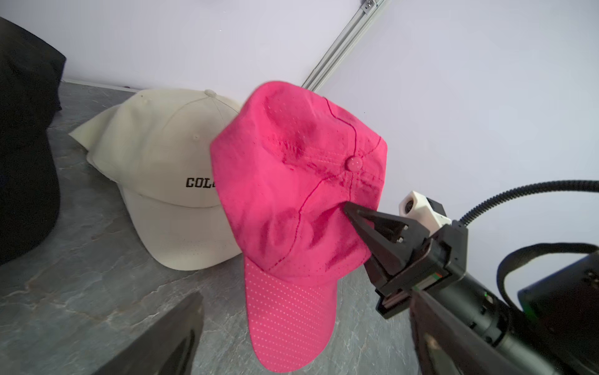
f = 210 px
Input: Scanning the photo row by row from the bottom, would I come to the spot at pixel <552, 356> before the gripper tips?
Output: Yes.
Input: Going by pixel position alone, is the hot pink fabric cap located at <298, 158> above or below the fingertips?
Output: Above.
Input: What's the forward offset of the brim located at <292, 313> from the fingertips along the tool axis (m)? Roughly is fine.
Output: 0.06 m.
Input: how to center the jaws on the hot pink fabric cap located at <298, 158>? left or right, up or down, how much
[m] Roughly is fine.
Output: 0.00 m left, then 0.02 m up.
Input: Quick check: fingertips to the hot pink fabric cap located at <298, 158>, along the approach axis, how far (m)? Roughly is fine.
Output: 0.12 m.
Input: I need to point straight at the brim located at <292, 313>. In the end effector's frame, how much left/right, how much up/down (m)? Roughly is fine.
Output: 0.01 m left, then 0.09 m down.
